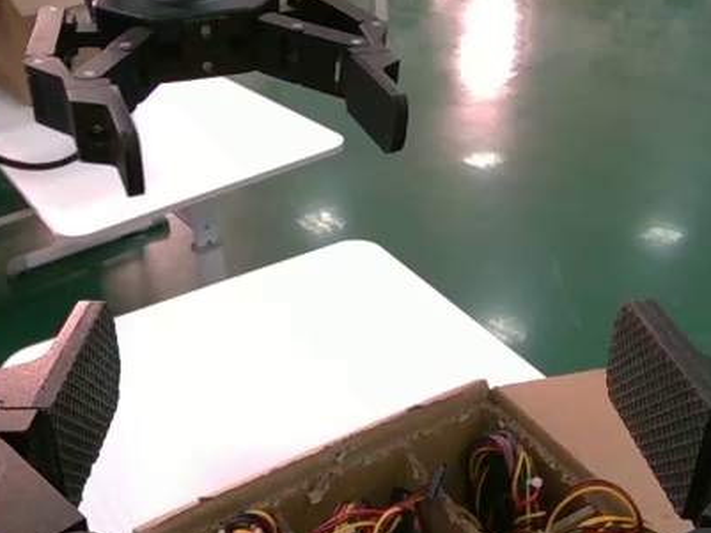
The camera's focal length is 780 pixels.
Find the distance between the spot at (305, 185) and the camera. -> around 276.1 centimetres
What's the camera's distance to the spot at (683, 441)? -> around 12.2 centimetres
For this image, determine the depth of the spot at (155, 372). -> around 97.7 centimetres
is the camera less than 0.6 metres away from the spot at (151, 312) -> no
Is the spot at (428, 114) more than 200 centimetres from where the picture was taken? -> yes
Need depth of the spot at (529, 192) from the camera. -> around 264.5 centimetres
